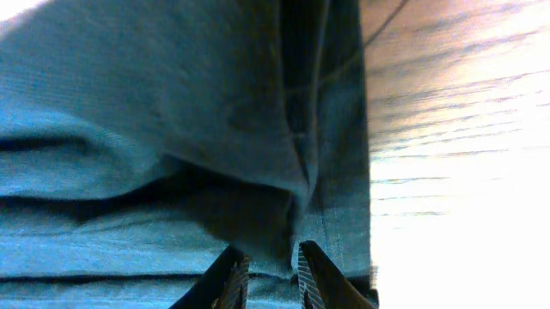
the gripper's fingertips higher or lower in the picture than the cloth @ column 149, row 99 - lower
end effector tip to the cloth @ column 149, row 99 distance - 2.5 inches
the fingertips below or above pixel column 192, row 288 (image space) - above
